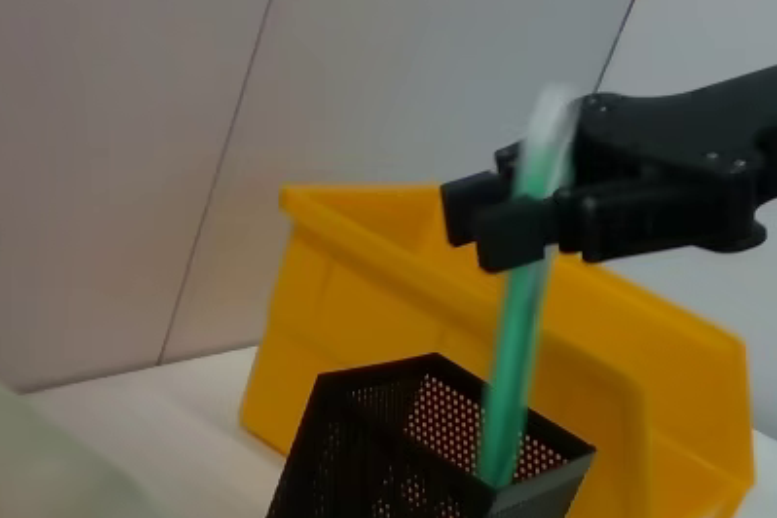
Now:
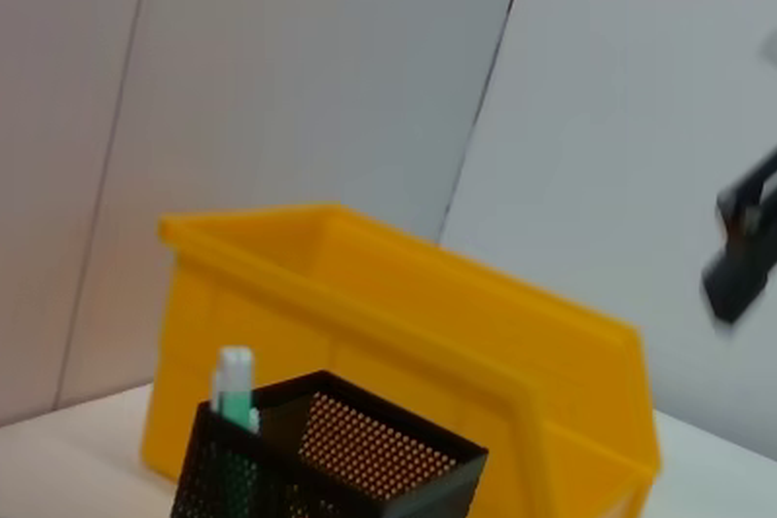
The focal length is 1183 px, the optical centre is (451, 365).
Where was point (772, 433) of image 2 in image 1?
out of view
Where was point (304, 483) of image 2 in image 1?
[417, 463]
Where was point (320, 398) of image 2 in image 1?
[429, 380]
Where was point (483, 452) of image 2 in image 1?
[591, 451]
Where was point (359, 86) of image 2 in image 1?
[481, 71]
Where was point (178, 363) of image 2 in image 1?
[287, 330]
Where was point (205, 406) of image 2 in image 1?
[324, 377]
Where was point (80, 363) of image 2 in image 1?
[190, 321]
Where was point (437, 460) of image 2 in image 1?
[542, 453]
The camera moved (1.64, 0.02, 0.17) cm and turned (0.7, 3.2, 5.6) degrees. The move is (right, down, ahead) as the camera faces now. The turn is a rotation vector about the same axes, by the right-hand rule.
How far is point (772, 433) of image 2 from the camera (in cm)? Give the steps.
In image 1: out of view, so can't triangulate
Depth ≈ 87.7 cm
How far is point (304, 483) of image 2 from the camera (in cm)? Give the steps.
In image 1: (417, 463)
Lens distortion: small
Without the rotation = (417, 463) rotated by (-0.7, -3.2, -5.6) degrees = (361, 484)
Disparity in x = 361 - 304 = 57 px
Pixels from centre = 361 - 451 = -90 px
Depth = (focal length × move right - pixels from centre × move ahead) / disparity = (1183 × 1.64 - (-90) × 0.17) / 57 = (1940.12 - (-15.3)) / 57 = 1955.42 / 57 = 34.3 cm
